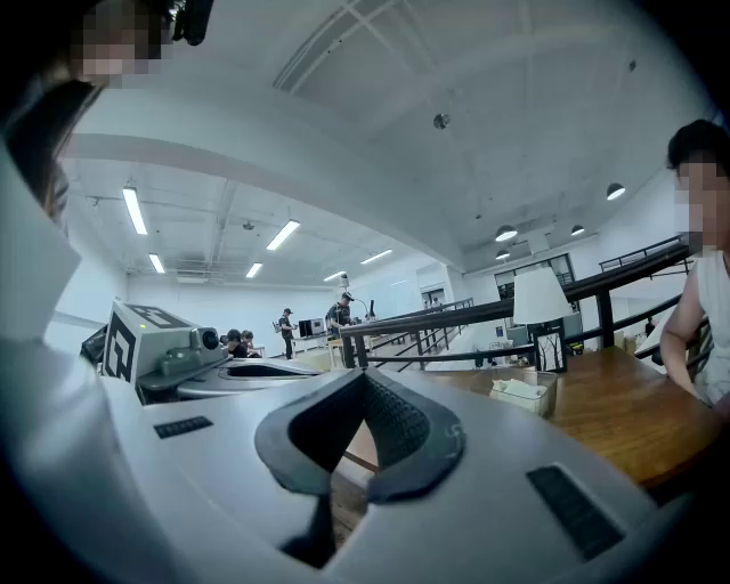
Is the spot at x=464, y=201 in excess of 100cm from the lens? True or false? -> true
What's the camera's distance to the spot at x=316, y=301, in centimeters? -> 548.5cm
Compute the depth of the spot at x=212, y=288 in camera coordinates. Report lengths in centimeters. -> 398.2cm
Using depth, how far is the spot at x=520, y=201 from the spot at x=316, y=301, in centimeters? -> 647.7cm
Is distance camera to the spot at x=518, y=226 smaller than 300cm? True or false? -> false
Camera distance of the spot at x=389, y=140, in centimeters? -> 199.4cm
